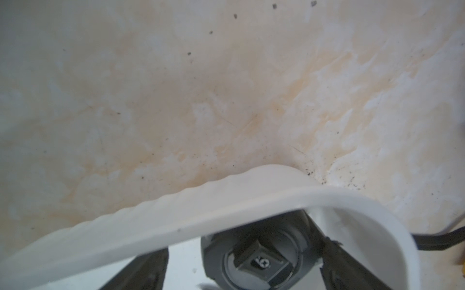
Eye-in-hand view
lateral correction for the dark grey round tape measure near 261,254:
Right.
